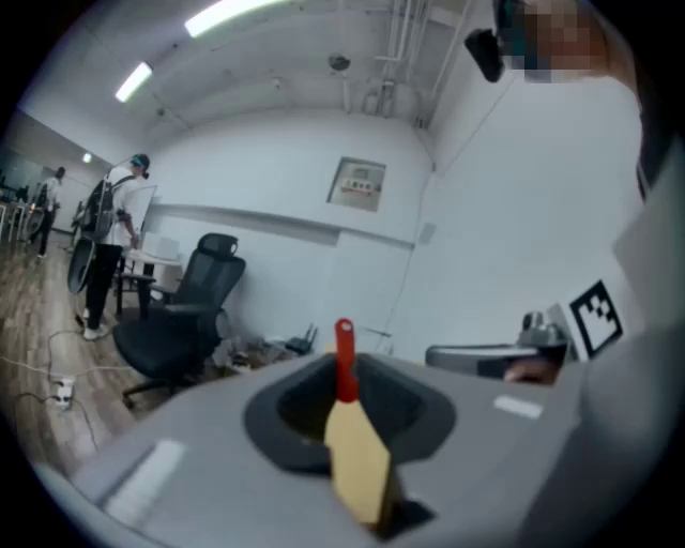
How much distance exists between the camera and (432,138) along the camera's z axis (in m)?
1.321

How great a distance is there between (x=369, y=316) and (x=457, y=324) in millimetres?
703

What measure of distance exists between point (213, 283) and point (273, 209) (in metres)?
0.843

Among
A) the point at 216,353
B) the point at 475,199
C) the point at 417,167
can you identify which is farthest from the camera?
the point at 417,167

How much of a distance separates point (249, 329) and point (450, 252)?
1772mm

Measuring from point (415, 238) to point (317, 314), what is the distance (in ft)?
3.462

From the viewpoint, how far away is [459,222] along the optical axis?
0.836m

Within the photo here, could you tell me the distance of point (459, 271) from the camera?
2.488 ft

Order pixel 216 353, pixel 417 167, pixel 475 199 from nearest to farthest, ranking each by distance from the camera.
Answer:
pixel 475 199
pixel 216 353
pixel 417 167

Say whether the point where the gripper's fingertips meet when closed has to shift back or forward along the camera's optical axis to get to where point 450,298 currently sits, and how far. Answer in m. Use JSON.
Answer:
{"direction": "forward", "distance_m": 0.680}

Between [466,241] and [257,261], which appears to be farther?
[257,261]

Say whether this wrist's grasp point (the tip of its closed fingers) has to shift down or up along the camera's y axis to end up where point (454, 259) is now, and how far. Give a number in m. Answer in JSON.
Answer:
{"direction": "up", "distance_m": 0.137}

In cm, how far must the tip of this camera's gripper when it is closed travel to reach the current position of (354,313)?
120.8

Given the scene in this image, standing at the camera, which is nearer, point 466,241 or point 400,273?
point 466,241

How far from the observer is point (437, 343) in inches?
30.93

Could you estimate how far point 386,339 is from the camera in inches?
45.92

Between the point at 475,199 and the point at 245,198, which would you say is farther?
the point at 245,198

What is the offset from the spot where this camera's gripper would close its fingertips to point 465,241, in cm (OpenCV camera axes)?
(65.8, -23.2, 64.5)

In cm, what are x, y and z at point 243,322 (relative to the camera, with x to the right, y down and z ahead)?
(-97.6, 47.8, 139.9)

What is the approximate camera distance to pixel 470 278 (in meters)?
0.662

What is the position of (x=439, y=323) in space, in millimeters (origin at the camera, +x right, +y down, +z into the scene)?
(547, 285, 822)

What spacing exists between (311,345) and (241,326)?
2.516 feet

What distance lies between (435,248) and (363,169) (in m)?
0.982

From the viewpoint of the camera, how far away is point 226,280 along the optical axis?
87.0cm

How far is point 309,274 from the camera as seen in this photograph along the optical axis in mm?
1402

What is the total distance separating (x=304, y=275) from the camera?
55.28 inches

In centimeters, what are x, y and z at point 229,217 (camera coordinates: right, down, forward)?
(-125.1, -61.9, 151.2)
